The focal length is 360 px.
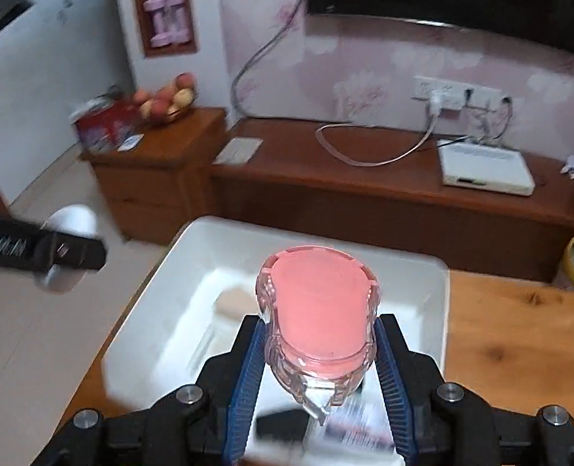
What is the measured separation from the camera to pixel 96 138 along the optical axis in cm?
113.3

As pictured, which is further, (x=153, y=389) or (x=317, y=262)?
(x=153, y=389)

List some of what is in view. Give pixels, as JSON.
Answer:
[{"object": "clear shell", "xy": [318, 316]}]

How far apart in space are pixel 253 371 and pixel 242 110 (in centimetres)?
151.4

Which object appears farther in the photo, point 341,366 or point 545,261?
point 545,261

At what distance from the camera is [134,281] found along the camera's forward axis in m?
1.350

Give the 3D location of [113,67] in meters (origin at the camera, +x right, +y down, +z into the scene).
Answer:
(-1.382, -1.278, 2.351)

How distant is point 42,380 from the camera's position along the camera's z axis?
1.026 metres

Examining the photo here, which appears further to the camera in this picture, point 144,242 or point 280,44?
point 144,242

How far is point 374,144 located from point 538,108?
67.1cm

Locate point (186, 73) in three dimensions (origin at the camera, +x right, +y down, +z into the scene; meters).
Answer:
(-0.401, -0.619, 1.270)

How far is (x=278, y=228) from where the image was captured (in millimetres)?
1370

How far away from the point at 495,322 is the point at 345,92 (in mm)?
1117

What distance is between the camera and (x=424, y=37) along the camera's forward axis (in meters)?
1.044

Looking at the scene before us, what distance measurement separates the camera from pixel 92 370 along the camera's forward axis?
1.265 ft

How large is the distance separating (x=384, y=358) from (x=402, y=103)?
132.9 centimetres

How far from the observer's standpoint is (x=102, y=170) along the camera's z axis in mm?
1235

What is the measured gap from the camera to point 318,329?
0.122m
